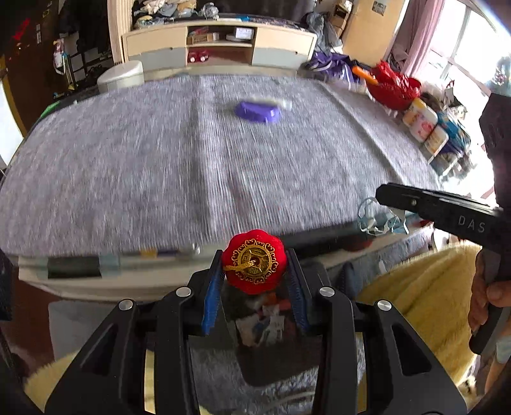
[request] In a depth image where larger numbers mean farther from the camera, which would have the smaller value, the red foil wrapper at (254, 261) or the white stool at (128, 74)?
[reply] The red foil wrapper.
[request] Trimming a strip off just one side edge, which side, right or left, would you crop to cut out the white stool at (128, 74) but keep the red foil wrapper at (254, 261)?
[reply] Left.
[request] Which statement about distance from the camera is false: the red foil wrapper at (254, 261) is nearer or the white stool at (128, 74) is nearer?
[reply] The white stool is nearer.
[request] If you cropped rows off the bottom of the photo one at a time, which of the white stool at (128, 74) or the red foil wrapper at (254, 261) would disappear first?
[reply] The red foil wrapper.
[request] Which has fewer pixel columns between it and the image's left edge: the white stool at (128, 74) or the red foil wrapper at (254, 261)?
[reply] The white stool.
